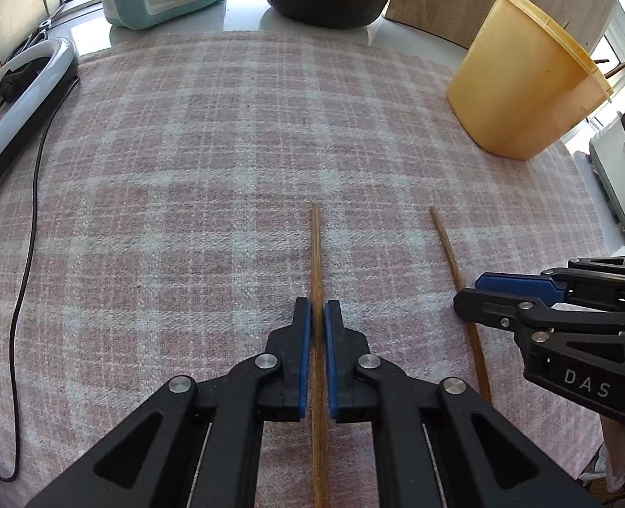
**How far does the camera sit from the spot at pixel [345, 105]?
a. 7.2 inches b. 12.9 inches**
a

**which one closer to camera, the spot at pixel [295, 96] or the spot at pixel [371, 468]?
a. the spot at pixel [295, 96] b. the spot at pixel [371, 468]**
b

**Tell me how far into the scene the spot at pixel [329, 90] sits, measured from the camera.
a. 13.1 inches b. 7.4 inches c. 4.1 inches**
b

